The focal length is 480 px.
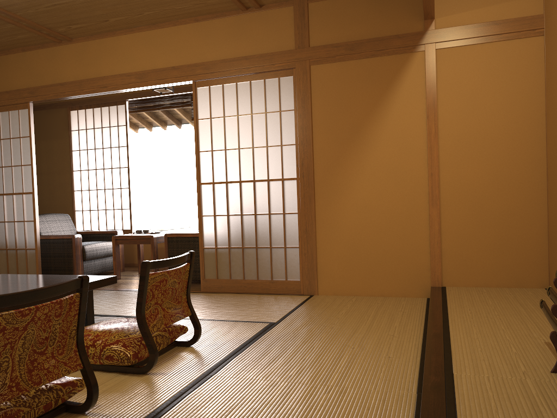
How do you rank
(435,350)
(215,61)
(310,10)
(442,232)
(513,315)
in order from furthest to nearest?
1. (215,61)
2. (310,10)
3. (442,232)
4. (513,315)
5. (435,350)

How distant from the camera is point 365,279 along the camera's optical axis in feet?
13.1

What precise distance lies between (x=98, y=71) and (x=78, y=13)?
634 mm

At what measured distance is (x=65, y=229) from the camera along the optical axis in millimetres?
6014

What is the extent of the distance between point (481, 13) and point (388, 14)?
688mm

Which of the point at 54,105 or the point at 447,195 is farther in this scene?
the point at 54,105

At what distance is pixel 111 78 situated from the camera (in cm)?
465

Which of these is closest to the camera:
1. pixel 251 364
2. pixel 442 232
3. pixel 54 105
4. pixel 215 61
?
pixel 251 364

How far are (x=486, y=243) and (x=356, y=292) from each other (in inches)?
42.4

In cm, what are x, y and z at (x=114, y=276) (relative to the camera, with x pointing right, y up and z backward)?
(-108, -38, -317)

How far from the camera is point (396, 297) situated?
3893 mm

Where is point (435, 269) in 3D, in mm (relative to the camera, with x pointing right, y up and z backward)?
(1238, -397, -3791)

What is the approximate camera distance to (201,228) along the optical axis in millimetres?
4455

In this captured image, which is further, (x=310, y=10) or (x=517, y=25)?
(x=310, y=10)

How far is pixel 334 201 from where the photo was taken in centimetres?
403

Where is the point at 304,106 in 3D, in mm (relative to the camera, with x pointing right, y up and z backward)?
(222, 946, -4066)

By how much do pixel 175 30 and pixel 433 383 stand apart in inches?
151

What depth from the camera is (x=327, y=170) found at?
4037 millimetres

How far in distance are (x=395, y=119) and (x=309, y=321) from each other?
1.77 metres

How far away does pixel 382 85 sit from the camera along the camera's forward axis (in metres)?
3.87

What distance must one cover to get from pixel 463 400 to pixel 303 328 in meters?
1.47

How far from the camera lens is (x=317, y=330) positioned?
9.81 ft
